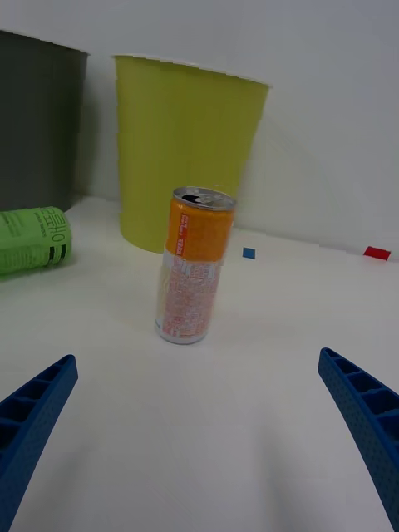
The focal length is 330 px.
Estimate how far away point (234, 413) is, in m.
0.245
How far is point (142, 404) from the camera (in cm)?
23.7
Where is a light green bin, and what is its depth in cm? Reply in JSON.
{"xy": [178, 159], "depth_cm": 38.3}
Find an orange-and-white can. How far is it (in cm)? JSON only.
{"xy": [194, 266], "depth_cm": 25.8}
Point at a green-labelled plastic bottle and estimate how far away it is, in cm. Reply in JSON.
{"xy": [32, 239], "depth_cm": 32.8}
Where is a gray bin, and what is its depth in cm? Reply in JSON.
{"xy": [37, 134], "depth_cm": 42.3}
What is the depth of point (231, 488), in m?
0.197
